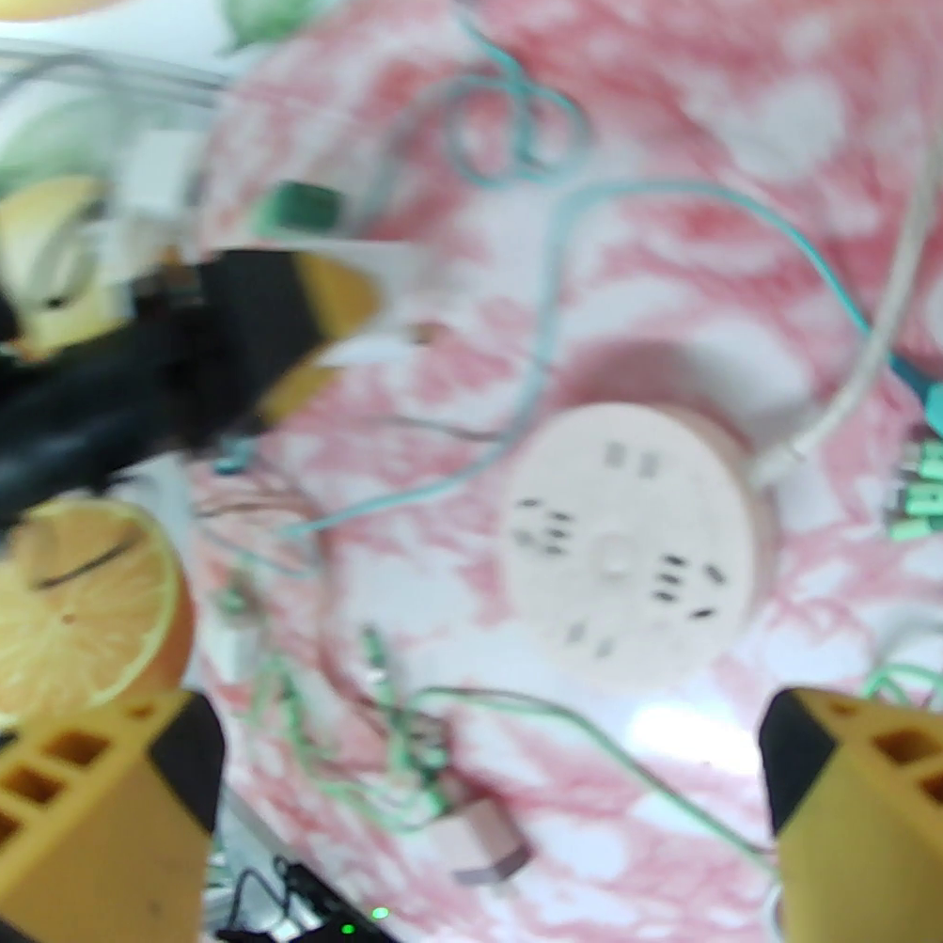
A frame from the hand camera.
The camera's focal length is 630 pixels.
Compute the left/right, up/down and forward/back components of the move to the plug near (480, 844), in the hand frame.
The fingertips need to go 8 millimetres to the left, 217 millimetres down and 82 millimetres forward.
